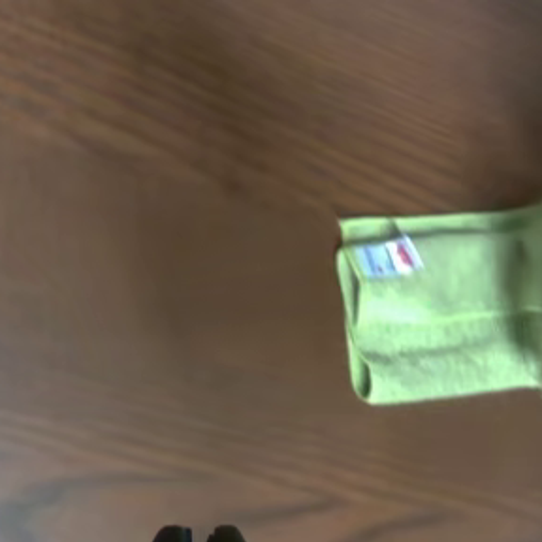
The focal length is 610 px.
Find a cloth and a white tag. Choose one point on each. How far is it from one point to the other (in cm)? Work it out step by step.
Cloth: pixel (456, 332), depth ≈ 43.1 cm
White tag: pixel (388, 260), depth ≈ 41.8 cm
Gap in the image plane ≈ 7.1 cm
Depth gap = 43.1 - 41.8 = 1.3 cm
Straight-line distance = √(gap in the image plane² + depth gap²) = √(7.1² + 1.3²) = 7.2 cm
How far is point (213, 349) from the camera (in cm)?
38.1
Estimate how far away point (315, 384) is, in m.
0.40
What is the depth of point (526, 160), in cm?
45.9
